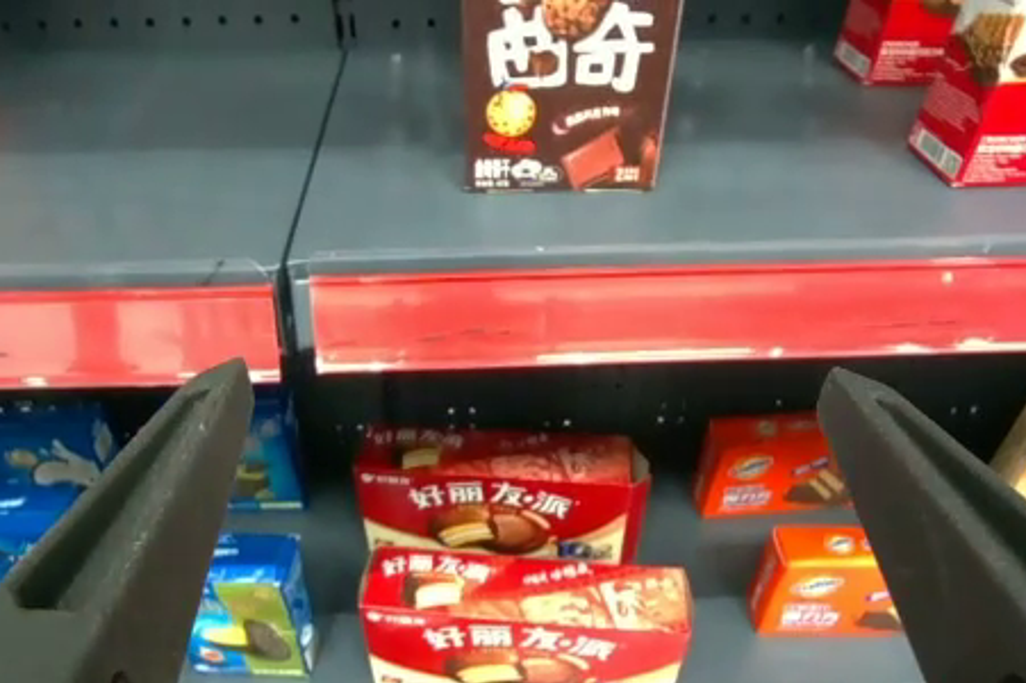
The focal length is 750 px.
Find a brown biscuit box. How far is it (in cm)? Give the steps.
Pixel: (569, 58)
Edge pixels: (465, 95), (667, 95)
Span in pixels = 667 - 465 = 202 px
True span ≈ 9.0 cm
Distance = focal length × true span / span in pixels = 750 × 9.0 / 202 = 33.4 cm
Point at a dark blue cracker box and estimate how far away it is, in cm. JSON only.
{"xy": [251, 638], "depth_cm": 59.4}
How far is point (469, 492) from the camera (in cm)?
65.1
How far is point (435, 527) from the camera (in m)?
0.68
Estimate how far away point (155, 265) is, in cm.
31.7
